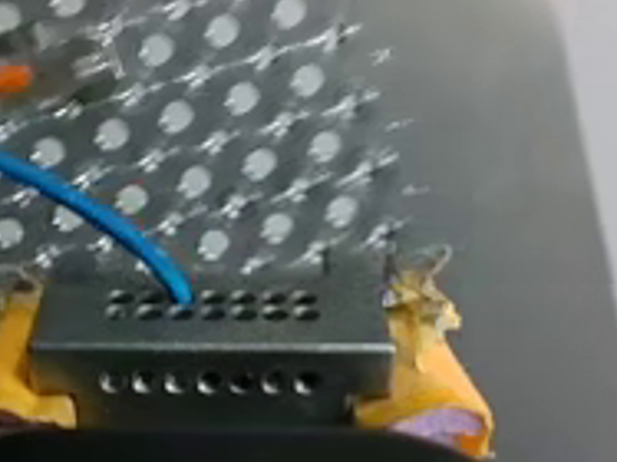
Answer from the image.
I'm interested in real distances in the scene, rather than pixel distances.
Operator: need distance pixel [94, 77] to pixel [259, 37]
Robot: 4.9 centimeters
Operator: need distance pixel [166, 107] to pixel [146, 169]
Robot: 2.0 centimeters
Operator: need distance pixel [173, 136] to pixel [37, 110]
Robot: 4.1 centimeters
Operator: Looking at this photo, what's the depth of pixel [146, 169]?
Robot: 29.2 centimeters
